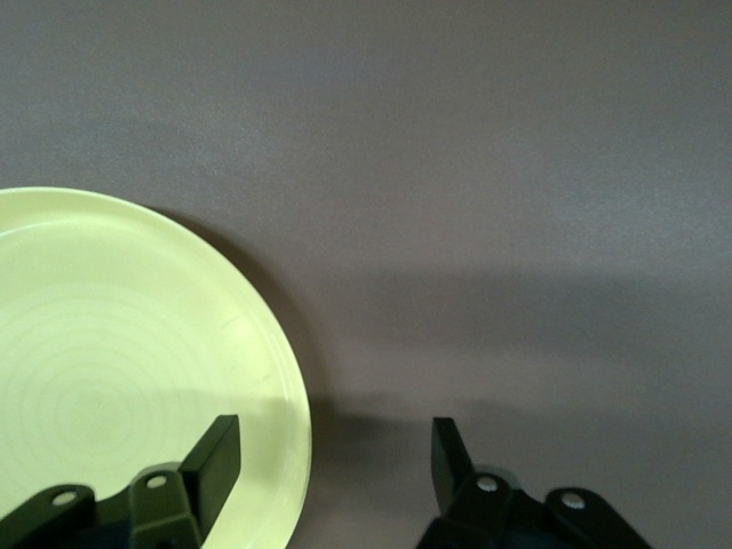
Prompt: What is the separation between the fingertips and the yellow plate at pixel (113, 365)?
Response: Around 3.7 inches.

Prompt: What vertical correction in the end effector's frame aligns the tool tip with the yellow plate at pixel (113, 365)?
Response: 0.9 inches up.

